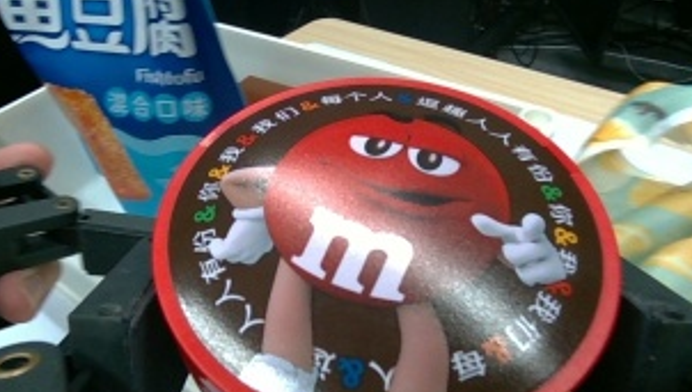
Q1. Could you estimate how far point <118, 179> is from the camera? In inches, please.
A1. ~11.8 inches

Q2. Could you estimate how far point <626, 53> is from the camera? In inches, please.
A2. ~69.7 inches

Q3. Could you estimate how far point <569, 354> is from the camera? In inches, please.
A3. ~2.5 inches

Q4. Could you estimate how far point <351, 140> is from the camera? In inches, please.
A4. ~3.3 inches

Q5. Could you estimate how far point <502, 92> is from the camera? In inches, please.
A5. ~18.4 inches

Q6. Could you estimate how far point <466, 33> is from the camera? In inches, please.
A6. ~63.4 inches

